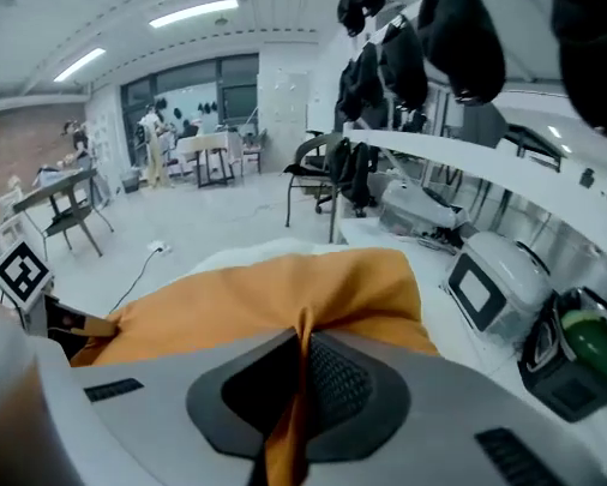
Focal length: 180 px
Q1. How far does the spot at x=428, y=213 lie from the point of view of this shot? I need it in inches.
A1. It's 29.6 inches away.

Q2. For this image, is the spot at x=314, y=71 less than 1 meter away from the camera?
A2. no

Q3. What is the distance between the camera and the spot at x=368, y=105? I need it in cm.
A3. Looks like 50.2 centimeters.

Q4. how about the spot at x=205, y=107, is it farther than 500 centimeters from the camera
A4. no

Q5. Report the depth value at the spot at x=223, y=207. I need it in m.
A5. Depth: 1.713 meters.

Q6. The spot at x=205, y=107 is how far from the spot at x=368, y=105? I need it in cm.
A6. Approximately 378.3 centimeters.

